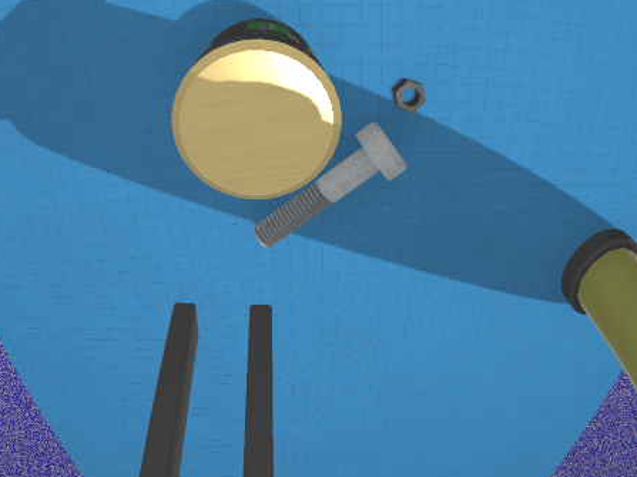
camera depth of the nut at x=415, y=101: 11.7 in
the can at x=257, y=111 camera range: 7.4 in
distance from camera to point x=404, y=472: 22.3 in
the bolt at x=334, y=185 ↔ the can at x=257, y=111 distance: 4.7 in
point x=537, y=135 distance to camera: 12.8 in
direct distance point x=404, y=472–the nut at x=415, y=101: 19.3 in
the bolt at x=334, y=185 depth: 11.8 in
